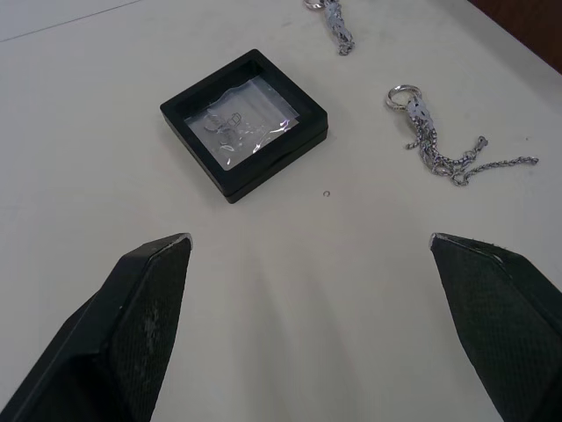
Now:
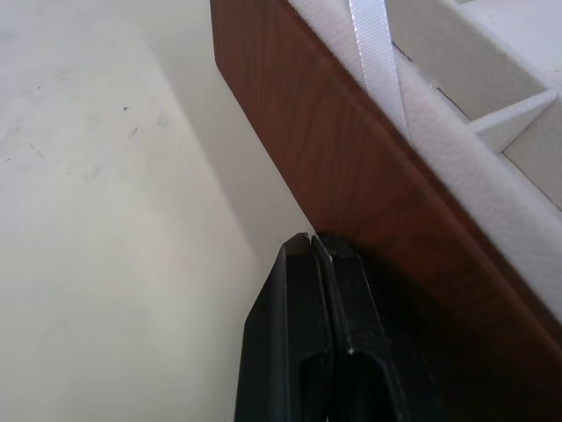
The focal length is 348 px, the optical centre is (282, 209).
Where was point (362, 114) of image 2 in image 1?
out of view
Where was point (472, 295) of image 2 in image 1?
out of view
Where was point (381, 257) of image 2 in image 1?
out of view
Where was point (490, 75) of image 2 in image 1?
out of view
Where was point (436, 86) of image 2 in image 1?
out of view
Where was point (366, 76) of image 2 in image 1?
out of view
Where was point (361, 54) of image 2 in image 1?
out of view
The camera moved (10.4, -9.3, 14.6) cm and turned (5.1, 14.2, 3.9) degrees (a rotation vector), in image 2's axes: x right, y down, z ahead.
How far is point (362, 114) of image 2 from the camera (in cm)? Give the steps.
Match in image 1: out of view, so can't triangulate
Estimated depth ≈ 6.4 cm
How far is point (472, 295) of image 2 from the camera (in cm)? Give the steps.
Match in image 1: out of view, so can't triangulate
Estimated depth ≈ 5.8 cm
